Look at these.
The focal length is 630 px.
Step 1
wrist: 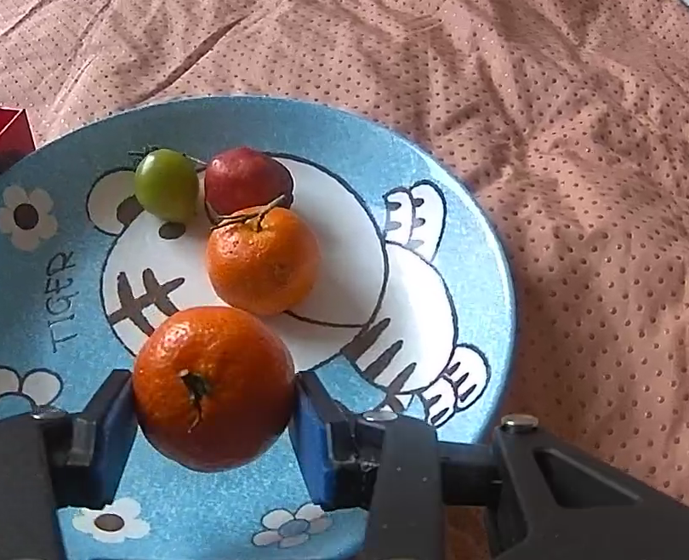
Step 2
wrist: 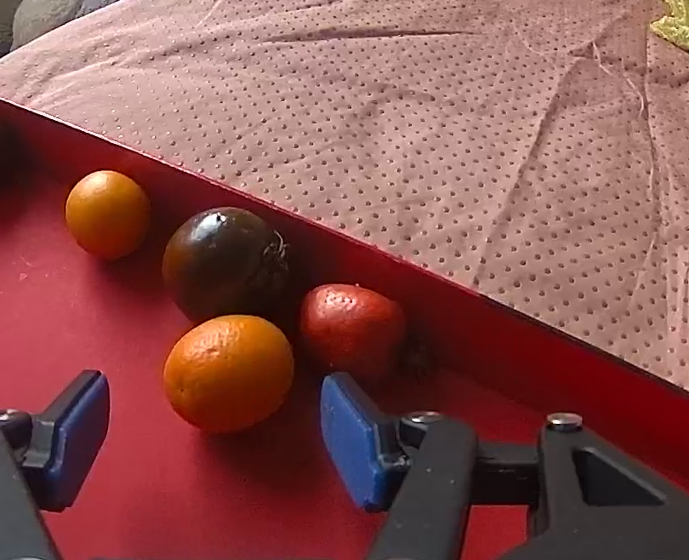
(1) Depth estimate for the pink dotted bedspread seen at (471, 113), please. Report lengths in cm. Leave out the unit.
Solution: 29.4
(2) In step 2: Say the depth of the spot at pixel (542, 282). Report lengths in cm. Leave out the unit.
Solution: 22.8
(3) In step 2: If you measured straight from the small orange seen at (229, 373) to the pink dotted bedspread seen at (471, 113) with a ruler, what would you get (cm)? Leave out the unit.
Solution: 19.0
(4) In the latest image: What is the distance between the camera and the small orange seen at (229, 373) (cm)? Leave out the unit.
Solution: 16.4
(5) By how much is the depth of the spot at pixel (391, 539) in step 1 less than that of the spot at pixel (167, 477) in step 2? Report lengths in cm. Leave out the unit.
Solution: 10.2
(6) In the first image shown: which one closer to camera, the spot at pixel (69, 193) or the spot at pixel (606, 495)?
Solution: spot at pixel (606, 495)
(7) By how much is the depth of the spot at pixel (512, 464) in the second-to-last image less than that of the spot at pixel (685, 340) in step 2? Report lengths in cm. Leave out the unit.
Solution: 12.7
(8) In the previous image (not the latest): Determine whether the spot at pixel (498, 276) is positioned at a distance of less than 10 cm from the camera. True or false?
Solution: False.
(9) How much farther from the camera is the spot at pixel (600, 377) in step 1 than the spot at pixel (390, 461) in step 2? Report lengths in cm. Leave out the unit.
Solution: 10.7
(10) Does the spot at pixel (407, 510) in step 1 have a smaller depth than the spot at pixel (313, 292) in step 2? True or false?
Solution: True.
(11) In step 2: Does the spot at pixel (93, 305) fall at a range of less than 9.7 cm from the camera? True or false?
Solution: False.
